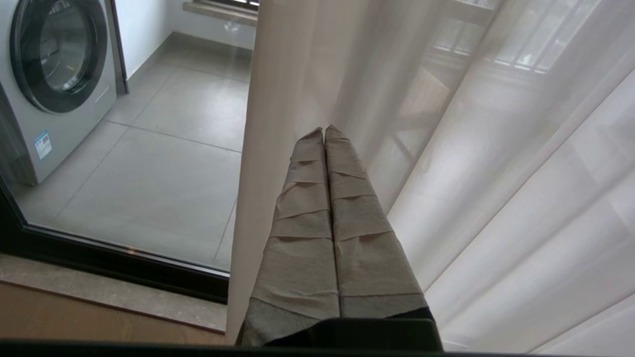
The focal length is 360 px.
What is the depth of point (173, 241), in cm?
127.9
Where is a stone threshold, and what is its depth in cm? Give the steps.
Location: (80, 287)
Edge pixels: (92, 302), (98, 275)
Size in pixels = √((98 - 92)² + (302 - 275)²) = 28 px
Actual size ≈ 7.9 cm
Depth = focal length × actual size / size in pixels = 360 × 7.9 / 28 = 101.6 cm
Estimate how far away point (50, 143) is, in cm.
127.2
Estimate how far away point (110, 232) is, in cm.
125.8
